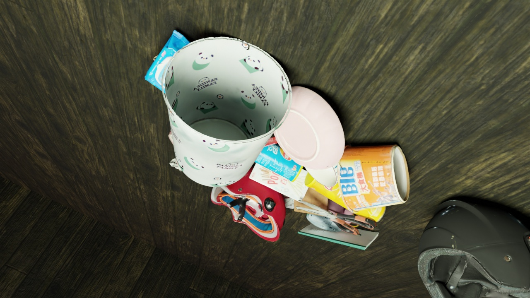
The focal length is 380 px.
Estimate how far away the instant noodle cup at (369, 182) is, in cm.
81.0
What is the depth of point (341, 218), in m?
1.01
